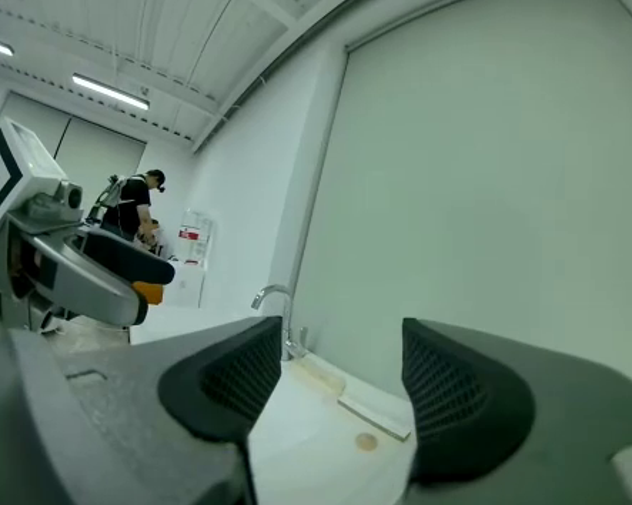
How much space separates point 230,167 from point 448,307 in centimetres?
188.9

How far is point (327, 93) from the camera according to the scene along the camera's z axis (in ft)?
3.317

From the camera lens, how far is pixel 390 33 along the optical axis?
31.65 inches

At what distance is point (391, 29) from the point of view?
0.793 meters

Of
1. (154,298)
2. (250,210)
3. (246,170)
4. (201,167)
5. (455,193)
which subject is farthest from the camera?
(201,167)

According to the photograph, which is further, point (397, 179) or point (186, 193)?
point (186, 193)

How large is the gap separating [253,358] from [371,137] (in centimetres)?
95.2

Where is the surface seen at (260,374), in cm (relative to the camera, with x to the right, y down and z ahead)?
(-2.4, 5.2, 8.8)

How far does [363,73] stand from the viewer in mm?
921

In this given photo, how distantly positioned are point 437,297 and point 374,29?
58.13 inches

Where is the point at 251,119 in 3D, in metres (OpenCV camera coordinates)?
(-0.590, -1.146, 1.654)

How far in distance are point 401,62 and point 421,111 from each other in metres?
0.378

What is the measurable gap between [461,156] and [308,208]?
694mm

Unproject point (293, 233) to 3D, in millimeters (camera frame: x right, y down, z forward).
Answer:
(-106, -87, 998)

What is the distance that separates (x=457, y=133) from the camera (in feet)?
1.818

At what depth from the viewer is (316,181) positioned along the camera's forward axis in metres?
1.033

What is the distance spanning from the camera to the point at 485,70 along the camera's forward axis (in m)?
0.462

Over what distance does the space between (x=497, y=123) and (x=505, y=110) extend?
56 mm

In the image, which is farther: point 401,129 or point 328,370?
point 401,129

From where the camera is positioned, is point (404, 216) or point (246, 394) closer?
point (246, 394)

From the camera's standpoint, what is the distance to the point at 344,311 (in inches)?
31.69

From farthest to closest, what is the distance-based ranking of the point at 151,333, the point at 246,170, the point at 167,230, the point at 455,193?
the point at 167,230 > the point at 246,170 > the point at 151,333 > the point at 455,193

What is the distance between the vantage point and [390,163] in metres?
0.741
